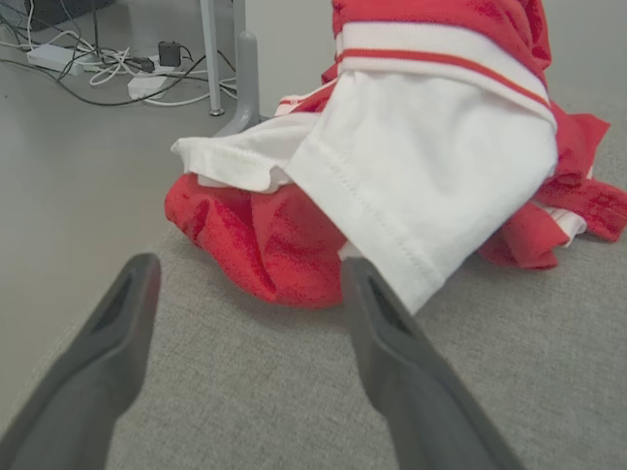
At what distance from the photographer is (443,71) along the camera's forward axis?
0.171 metres

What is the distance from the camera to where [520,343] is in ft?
0.686

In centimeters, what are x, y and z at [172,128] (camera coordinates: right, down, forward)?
(-36.1, -27.4, 119.4)

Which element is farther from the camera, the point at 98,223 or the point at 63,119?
the point at 63,119

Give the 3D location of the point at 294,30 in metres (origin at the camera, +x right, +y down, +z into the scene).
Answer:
(-0.035, -0.366, 0.852)

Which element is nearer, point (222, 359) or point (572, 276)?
point (222, 359)

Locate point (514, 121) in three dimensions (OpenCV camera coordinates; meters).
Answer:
(0.072, -0.041, 0.180)

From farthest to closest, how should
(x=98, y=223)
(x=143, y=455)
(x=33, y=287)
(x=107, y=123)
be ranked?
1. (x=107, y=123)
2. (x=98, y=223)
3. (x=33, y=287)
4. (x=143, y=455)

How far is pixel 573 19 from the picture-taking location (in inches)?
25.54

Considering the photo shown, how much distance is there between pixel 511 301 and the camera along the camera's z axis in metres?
0.226

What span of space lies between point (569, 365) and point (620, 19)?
603 mm

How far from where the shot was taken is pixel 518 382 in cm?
19.6

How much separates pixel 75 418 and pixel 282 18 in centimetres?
88.7

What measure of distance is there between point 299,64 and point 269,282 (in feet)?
2.544

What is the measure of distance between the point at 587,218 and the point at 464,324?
8.4cm

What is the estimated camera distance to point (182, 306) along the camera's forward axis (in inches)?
8.83

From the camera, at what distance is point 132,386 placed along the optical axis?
80 mm

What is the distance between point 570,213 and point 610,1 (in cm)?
53.2

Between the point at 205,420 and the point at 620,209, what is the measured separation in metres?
0.213

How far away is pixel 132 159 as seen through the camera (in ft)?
3.538

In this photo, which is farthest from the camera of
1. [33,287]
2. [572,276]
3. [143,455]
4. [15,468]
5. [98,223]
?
[98,223]

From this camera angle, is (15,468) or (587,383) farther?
(587,383)

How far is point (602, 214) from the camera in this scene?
0.786 ft
